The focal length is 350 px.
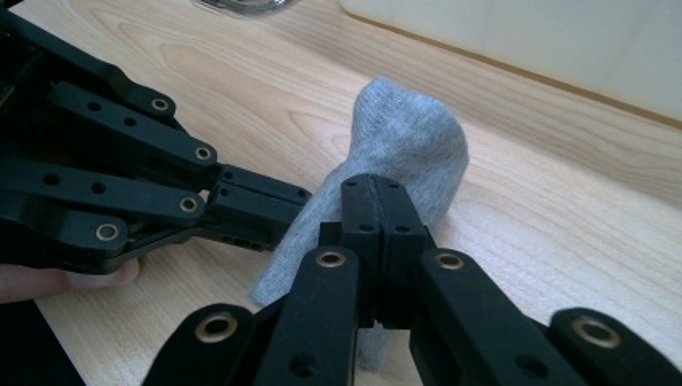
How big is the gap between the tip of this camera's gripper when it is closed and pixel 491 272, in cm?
5.2

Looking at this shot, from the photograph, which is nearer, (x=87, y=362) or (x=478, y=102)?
(x=87, y=362)

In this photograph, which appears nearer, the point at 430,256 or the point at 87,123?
the point at 430,256

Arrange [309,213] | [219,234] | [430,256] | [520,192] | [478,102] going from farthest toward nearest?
[478,102], [520,192], [219,234], [309,213], [430,256]

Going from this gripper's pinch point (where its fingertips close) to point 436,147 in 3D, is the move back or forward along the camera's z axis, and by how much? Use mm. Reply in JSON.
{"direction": "back", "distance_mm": 19}

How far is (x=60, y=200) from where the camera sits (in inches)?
3.54

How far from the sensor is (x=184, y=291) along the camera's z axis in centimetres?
13.8

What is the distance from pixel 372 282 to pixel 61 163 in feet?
0.308

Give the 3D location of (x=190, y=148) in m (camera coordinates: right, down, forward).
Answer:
(-0.047, -0.014, 0.110)

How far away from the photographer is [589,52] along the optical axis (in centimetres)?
14.6

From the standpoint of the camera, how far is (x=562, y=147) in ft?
0.494

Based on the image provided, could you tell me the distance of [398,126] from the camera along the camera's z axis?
0.296ft

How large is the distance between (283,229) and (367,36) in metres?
0.147

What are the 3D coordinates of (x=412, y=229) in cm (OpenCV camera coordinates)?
(1.5, 0.8, 7.3)

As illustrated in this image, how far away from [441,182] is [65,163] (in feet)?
0.353

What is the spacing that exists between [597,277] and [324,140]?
123 mm

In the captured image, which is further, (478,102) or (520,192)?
(478,102)

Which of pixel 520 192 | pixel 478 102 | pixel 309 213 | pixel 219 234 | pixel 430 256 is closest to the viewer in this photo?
pixel 430 256

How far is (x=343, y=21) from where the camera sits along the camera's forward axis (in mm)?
227

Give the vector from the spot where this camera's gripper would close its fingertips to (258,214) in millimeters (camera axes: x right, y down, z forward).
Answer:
(-36, 1, 5)

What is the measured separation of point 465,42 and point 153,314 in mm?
193

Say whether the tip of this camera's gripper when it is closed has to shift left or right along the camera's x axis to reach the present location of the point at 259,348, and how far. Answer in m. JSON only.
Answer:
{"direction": "left", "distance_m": 0.022}

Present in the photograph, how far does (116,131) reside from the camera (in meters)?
0.096

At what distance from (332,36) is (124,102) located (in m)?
0.149

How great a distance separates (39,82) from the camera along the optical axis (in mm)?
91

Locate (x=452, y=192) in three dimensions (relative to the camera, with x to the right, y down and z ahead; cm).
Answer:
(3.3, 0.0, 10.1)

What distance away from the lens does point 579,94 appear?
0.537 feet
